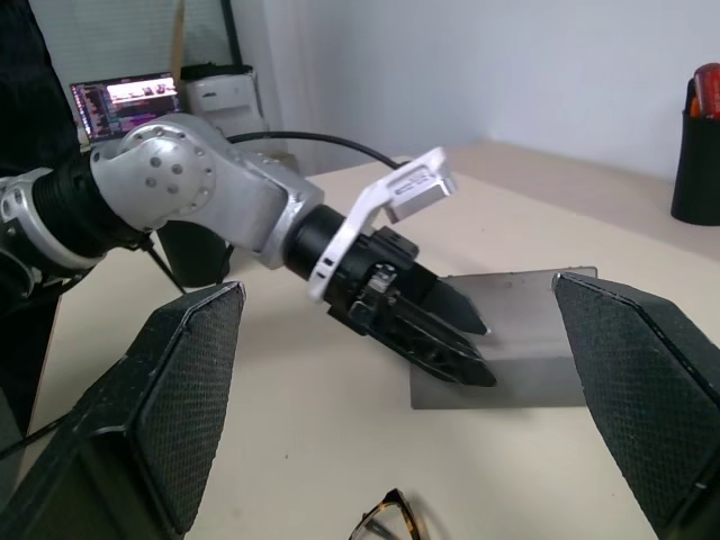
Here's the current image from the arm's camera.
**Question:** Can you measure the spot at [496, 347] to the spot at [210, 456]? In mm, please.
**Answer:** 241mm.

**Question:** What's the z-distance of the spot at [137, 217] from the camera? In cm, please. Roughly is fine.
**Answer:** 27cm.

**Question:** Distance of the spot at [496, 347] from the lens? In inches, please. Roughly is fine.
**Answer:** 11in.

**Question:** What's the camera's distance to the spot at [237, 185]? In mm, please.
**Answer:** 262mm.

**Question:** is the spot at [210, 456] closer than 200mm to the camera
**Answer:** Yes.

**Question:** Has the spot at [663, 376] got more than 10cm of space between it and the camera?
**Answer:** No.

